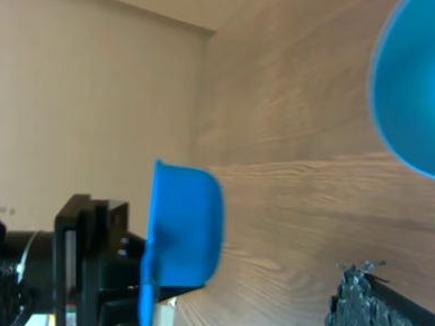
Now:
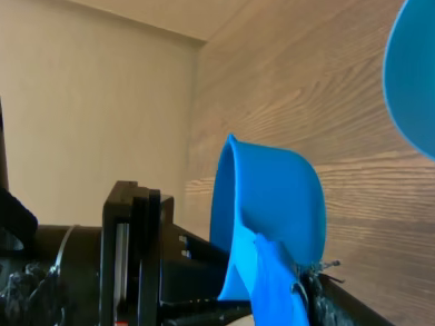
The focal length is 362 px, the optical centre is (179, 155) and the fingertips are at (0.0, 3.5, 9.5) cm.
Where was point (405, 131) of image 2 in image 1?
[389, 139]
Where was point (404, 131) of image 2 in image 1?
[388, 139]
